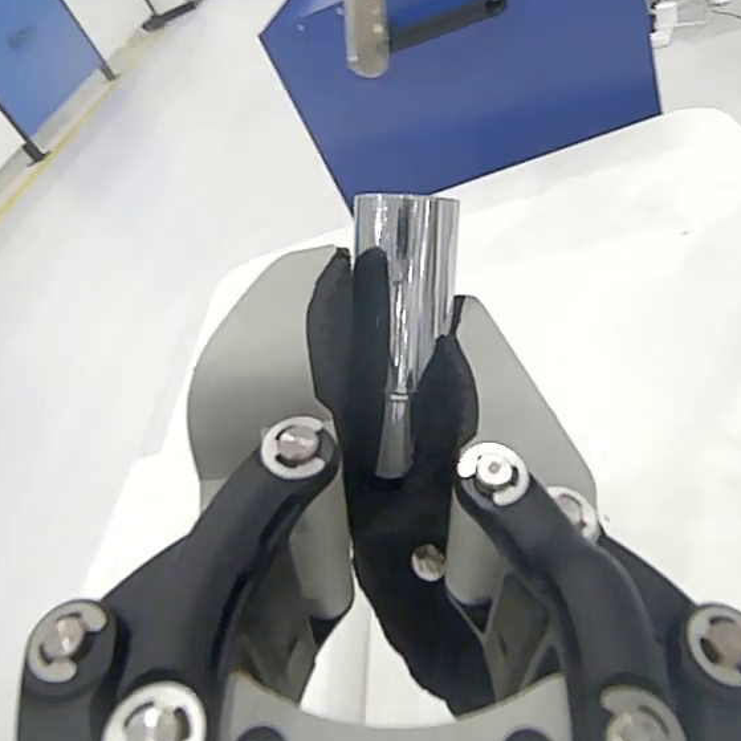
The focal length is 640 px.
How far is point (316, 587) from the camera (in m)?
0.093
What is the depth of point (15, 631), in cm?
130.0
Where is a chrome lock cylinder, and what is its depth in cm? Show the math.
Position in the image: (407, 259)
Endpoints: (406, 194), (406, 469)
Size in pixels = 469 - 194 = 275 px
Physical size: about 5.0 cm
Distance from the camera = focal length * physical size / size in pixels = 640 * 5.0 / 275 = 11.6 cm
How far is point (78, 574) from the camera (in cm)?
135.2
